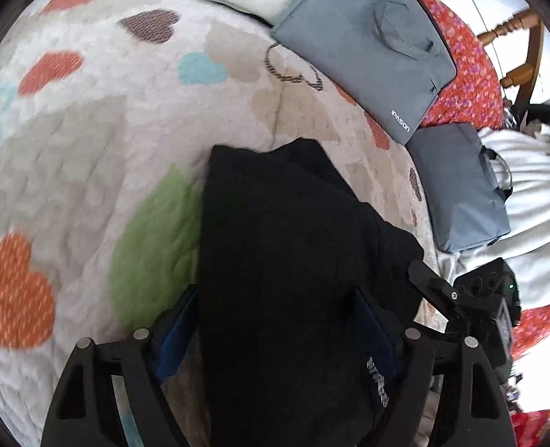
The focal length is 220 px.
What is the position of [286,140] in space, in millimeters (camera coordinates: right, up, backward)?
(11, 78, -199)

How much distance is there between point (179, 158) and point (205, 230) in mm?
54

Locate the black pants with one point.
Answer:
(290, 258)

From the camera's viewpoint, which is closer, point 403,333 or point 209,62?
point 403,333

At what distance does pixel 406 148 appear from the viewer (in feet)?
1.666

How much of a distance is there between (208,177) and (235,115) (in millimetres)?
79

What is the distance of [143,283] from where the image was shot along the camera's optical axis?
0.313 ft

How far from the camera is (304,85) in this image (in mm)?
255

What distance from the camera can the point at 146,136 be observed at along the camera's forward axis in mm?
120

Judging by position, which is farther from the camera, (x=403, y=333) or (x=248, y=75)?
(x=248, y=75)

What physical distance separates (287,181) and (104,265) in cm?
12.1

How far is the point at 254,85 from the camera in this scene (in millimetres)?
201

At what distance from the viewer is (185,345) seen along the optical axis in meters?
0.084

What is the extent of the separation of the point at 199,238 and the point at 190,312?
45mm

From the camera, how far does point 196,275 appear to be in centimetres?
11.4

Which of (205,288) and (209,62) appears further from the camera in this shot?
(209,62)

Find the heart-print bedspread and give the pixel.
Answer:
(83,157)

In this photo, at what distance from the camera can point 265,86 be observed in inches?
8.18

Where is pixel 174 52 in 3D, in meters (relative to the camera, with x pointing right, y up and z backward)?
(-0.098, 0.166, -0.152)
